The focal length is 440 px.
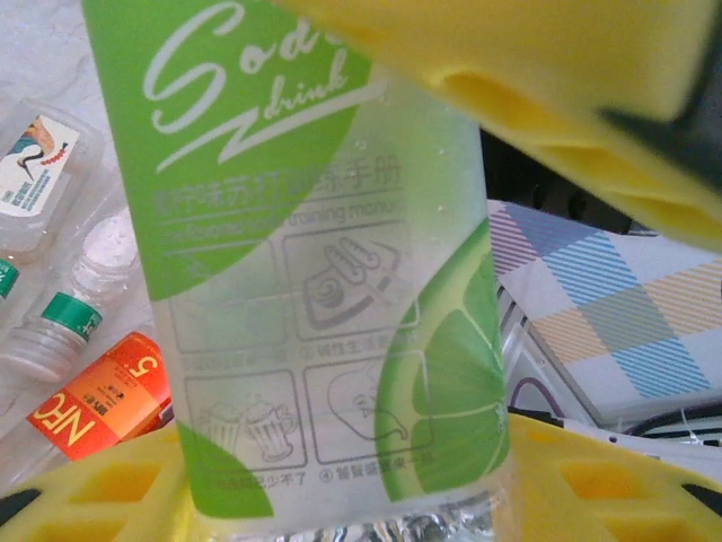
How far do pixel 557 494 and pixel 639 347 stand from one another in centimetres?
65.4

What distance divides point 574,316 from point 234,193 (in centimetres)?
66.5

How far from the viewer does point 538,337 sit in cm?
67.2

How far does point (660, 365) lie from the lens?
1.961 ft

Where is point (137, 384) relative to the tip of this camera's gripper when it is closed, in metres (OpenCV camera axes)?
(-0.134, 0.033, 0.177)

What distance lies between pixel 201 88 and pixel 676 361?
2.325 feet

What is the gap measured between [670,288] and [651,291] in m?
0.02

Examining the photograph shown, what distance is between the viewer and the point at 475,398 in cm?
6.1

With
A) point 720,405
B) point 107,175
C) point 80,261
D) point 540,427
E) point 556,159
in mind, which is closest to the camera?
point 556,159

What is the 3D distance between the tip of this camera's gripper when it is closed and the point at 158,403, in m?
0.23

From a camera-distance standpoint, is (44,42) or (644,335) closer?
(44,42)

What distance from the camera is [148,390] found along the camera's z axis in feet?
0.90

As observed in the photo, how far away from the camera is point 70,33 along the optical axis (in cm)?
39.7

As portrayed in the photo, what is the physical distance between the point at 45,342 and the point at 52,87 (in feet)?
0.77

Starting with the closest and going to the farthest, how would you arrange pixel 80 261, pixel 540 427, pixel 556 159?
1. pixel 556 159
2. pixel 540 427
3. pixel 80 261

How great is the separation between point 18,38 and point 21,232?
208 mm

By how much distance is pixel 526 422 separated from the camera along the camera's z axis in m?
0.08

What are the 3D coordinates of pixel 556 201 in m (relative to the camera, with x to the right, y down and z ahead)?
(0.054, -0.019, 0.118)

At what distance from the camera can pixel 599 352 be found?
2.093 feet

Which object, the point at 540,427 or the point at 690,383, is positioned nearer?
the point at 540,427

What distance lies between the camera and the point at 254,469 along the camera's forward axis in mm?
59

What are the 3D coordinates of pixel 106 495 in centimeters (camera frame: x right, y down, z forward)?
(-3.9, 3.5, 6.9)

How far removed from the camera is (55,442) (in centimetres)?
24.0

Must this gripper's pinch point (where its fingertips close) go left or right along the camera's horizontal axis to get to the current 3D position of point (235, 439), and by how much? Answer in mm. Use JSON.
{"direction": "left", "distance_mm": 17}

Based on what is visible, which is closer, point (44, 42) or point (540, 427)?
point (540, 427)

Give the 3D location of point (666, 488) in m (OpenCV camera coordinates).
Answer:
(0.044, 0.030, 0.061)

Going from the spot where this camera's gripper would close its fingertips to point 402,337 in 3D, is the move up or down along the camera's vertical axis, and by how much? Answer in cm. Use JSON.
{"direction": "up", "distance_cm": 2.7}
